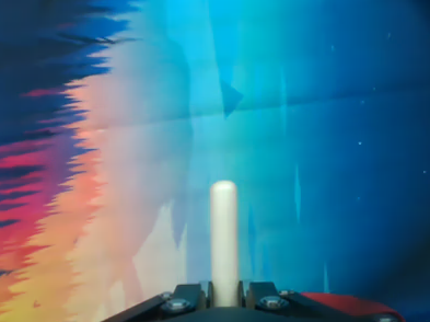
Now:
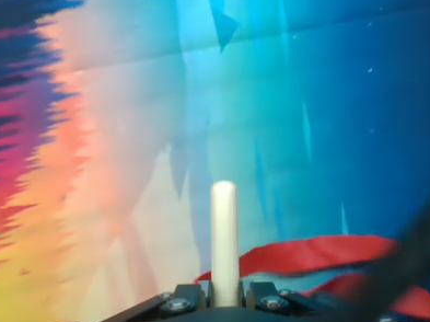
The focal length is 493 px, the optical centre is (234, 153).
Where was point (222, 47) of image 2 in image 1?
[227, 115]
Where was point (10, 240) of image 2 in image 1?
[27, 275]
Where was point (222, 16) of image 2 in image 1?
[229, 88]
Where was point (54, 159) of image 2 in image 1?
[70, 206]
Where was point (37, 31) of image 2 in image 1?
[66, 93]
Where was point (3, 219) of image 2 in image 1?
[23, 256]
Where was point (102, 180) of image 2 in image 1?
[110, 227]
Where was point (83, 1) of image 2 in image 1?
[109, 68]
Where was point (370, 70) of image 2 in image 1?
[359, 143]
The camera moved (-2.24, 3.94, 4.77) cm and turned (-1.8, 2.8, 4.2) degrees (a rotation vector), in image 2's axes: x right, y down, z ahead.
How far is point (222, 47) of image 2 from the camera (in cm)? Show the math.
In image 1: (227, 115)
Lens distortion: small
Without the rotation = (227, 115) rotated by (1.8, -2.8, -4.2) degrees = (199, 101)
Disparity in y = 101 - 47 = 54 px
Pixels from centre = 101 - 153 = -52 px
Depth = (focal length * move down - pixels from centre * move ahead) / disparity = (493 * 3.94 - (-52) * 4.77) / 54 = (1942.42 - (-248.04)) / 54 = 2190.46 / 54 = 40.6 cm
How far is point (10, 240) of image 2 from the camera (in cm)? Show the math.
In image 1: (27, 275)
Lens distortion: small
Without the rotation = (27, 275) rotated by (1.8, -2.8, -4.2) degrees = (9, 277)
Disparity in y = 277 - 240 = 37 px
Pixels from centre = 277 - 153 = 124 px
Depth = (focal length * move down - pixels from centre * move ahead) / disparity = (493 * 3.94 - 124 * 4.77) / 37 = (1942.42 - 591.48) / 37 = 1350.94 / 37 = 36.5 cm
